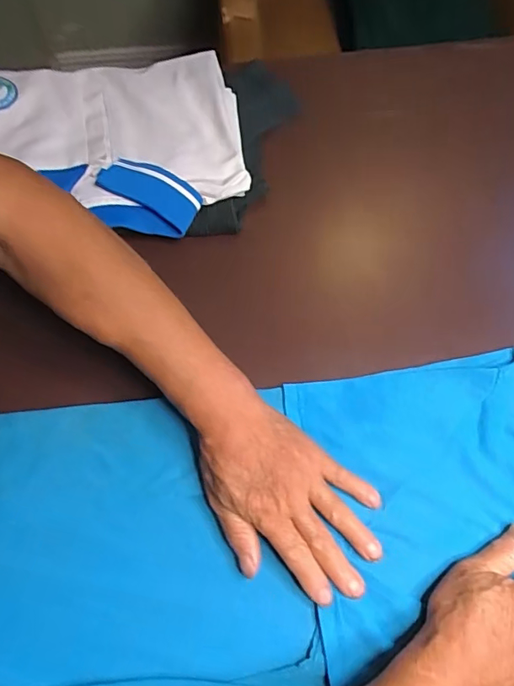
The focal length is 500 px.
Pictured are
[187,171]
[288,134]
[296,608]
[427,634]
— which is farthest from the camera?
[288,134]

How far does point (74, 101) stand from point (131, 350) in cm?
37.7

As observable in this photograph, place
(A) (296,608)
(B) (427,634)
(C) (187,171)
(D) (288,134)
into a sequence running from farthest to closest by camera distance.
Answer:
(D) (288,134) → (C) (187,171) → (A) (296,608) → (B) (427,634)

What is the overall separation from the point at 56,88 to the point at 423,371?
532 millimetres

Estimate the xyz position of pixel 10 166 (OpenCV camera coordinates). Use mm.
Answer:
(-185, -132, 375)

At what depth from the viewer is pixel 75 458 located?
451mm

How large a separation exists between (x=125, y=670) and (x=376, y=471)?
259 millimetres

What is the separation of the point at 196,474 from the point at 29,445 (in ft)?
0.514

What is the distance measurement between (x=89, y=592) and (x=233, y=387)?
20.7 cm

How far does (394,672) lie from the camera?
34.1 centimetres

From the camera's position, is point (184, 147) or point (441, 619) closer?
point (441, 619)

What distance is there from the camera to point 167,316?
40.4cm

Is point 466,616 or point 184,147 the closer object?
point 466,616

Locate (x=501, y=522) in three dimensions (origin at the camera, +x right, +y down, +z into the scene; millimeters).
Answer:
(213, 157, 436)

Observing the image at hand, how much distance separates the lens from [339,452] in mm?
459

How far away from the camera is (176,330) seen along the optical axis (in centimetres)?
40.3

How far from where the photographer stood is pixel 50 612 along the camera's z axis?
1.318 feet

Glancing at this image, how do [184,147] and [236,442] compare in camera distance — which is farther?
[184,147]

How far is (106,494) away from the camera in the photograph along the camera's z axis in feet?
1.453

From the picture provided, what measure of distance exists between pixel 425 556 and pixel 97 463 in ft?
0.976

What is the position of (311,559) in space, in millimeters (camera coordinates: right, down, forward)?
(44, 173, 399)

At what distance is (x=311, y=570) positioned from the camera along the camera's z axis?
15.67 inches

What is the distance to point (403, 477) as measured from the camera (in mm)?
450
